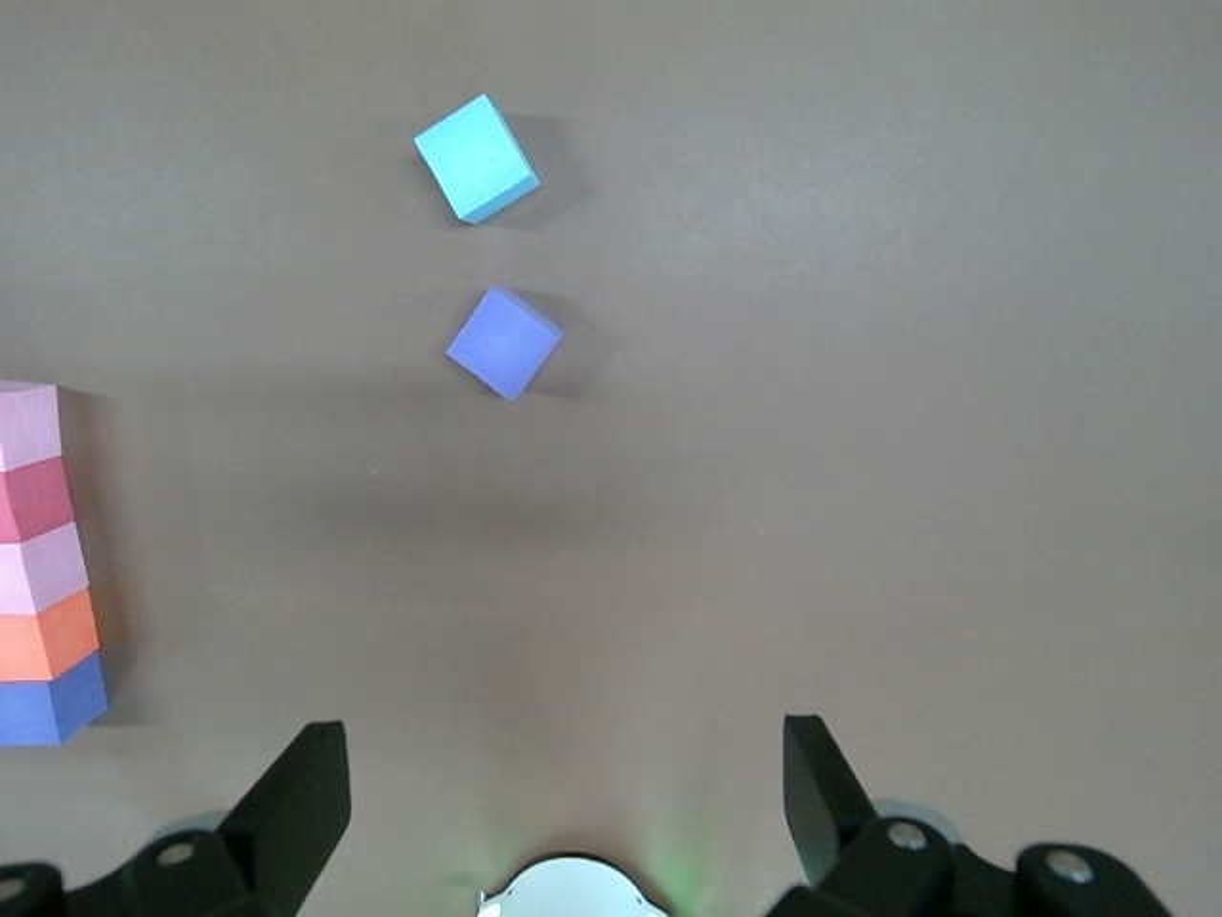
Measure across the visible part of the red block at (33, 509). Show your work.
Actual span ≈ 5.5 cm
Endpoints: (24, 467), (38, 533)
Span in pixels = √((38 - 24)² + (533 - 467)²) = 67 px
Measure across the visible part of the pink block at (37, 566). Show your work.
Actual span ≈ 6.0 cm
Endpoints: (29, 540), (49, 606)
Span in pixels = √((49 - 29)² + (606 - 540)²) = 69 px
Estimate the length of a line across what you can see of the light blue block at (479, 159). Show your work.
Actual span ≈ 5.9 cm
Endpoints: (439, 182), (514, 139)
Span in pixels = √((514 - 439)² + (182 - 139)²) = 86 px
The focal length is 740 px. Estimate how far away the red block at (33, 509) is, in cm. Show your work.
Depth = focal length · actual span / span in pixels = 740 · 5.5 / 67 = 60.7 cm
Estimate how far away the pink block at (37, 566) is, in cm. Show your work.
Depth = focal length · actual span / span in pixels = 740 · 6.0 / 69 = 64.3 cm
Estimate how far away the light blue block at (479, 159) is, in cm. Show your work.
Depth = focal length · actual span / span in pixels = 740 · 5.9 / 86 = 50.8 cm
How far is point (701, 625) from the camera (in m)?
0.646
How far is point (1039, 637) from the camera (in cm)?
63.6
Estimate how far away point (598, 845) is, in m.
0.705
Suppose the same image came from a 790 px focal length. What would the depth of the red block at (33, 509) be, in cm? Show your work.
Depth = focal length · actual span / span in pixels = 790 · 5.5 / 67 = 64.9 cm
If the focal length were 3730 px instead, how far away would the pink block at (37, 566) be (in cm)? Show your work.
Depth = focal length · actual span / span in pixels = 3730 · 6.0 / 69 = 324.3 cm
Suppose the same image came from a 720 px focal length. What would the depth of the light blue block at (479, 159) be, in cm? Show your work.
Depth = focal length · actual span / span in pixels = 720 · 5.9 / 86 = 49.4 cm
